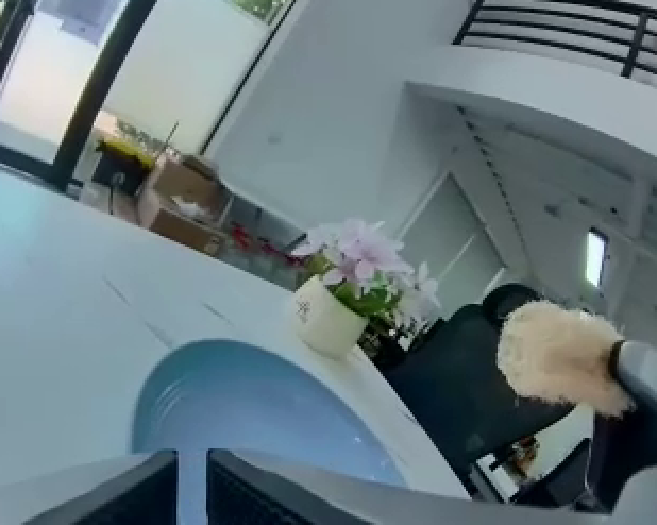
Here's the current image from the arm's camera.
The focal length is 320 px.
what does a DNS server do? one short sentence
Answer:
It translates domain names into IP addresses.
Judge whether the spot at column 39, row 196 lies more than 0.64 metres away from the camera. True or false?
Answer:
false
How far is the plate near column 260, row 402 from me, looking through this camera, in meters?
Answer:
about 0.26 metres
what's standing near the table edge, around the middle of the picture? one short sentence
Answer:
It's a pot of pale pink flowers with green leaves.
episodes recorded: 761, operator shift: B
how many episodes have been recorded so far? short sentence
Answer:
761 episodes have been recorded so far.
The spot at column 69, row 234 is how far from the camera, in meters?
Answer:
about 0.26 metres
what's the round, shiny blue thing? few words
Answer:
A plate or shallow dish
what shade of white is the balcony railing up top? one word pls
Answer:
Black
